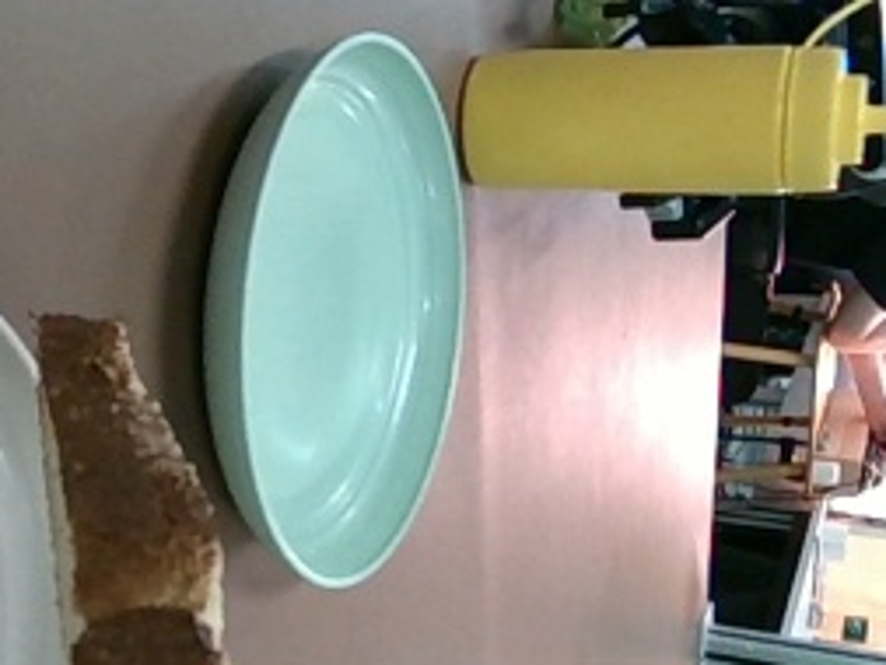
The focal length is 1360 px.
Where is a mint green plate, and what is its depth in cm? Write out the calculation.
Position in the image: (337, 260)
Opposite edges: (312, 581), (357, 37)
Apparent size = √((357 - 312)² + (581 - 37)²) = 546 px
Real size ≈ 19.6 cm
Distance from the camera = focal length × real size / apparent size = 1360 × 19.6 / 546 = 48.8 cm
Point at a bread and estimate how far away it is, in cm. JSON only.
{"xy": [134, 519], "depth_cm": 15.6}
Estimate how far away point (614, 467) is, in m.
1.05
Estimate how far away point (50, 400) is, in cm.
17.0
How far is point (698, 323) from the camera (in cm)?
135.0
